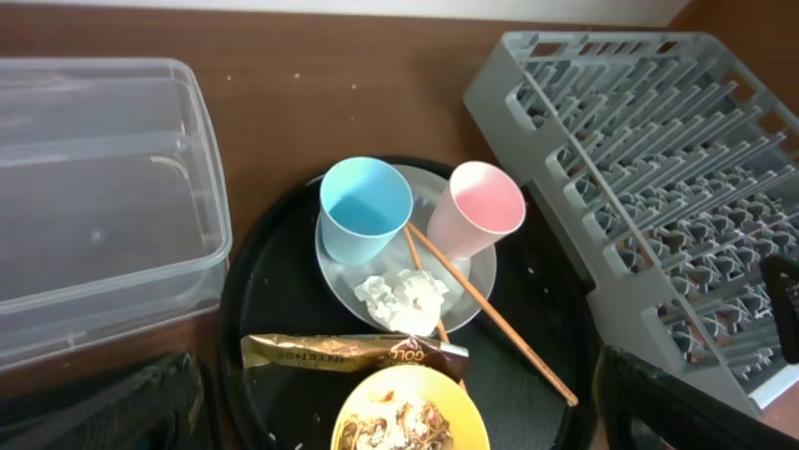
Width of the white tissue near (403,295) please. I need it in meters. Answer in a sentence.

To fit around the white tissue near (403,295), the fingers should spread 0.055m.

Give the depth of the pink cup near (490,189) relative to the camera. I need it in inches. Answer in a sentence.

The pink cup near (490,189) is at a depth of 15.7in.

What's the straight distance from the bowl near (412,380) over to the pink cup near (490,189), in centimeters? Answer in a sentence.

The bowl near (412,380) and the pink cup near (490,189) sit about 19.2cm from each other.

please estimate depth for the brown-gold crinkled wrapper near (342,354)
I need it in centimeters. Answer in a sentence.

The estimated depth of the brown-gold crinkled wrapper near (342,354) from the camera is 31.3cm.

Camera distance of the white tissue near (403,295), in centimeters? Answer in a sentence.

In this image, the depth of the white tissue near (403,295) is roughly 34.4cm.

